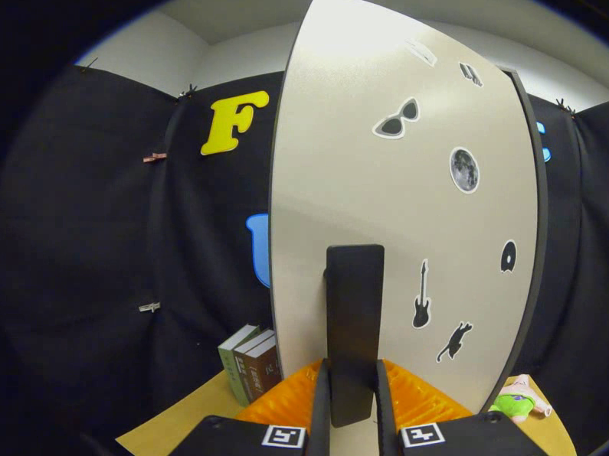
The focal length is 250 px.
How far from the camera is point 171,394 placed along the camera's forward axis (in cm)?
77.4

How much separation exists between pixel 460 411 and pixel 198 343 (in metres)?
1.061

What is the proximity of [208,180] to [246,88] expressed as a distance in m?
0.425

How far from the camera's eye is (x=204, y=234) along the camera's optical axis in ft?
2.844

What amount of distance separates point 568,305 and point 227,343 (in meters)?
1.214

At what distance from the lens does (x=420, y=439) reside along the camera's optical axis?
4.4 centimetres

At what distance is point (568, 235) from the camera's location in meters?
0.546

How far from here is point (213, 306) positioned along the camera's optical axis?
0.886 m

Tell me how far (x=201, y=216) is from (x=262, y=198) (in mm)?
264

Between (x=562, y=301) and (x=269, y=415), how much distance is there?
1.133 metres

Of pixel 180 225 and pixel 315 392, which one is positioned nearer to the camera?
pixel 315 392

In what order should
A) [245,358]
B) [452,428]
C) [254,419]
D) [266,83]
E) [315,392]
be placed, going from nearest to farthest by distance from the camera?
[452,428], [254,419], [315,392], [245,358], [266,83]

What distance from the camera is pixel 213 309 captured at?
2.918ft

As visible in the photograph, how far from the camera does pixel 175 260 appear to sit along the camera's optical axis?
36.14 inches

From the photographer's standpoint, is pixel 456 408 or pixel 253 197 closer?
pixel 456 408

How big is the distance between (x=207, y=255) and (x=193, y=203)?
227mm

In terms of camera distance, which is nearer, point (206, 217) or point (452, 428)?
point (452, 428)

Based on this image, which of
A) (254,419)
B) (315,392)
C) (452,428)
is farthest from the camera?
(315,392)

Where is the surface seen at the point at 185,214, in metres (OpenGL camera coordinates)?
(-0.450, 0.068, -0.876)

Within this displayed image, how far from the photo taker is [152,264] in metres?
0.920

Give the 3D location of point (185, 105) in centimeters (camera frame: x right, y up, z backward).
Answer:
(-54.8, 61.7, -88.3)

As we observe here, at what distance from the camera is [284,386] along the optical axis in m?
0.100

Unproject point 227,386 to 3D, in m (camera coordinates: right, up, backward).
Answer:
(-0.272, -0.537, -0.600)
